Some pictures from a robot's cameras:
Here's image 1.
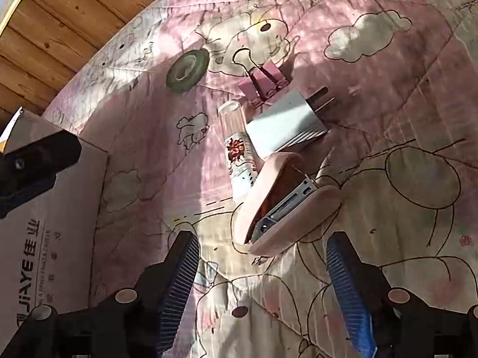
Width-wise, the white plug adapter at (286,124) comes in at 4.4 centimetres.
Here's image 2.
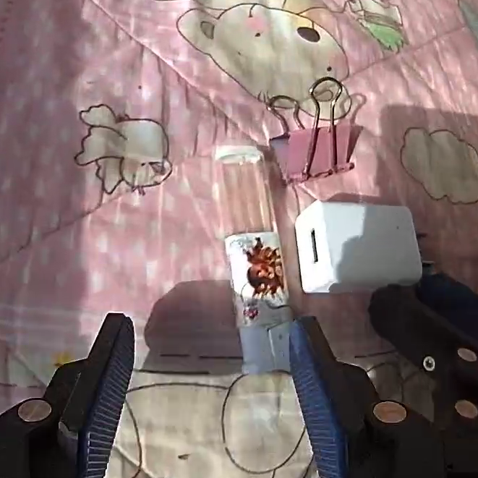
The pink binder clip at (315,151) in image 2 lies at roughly 17.2 centimetres from the camera.
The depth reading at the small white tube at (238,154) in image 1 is 20.3 centimetres.
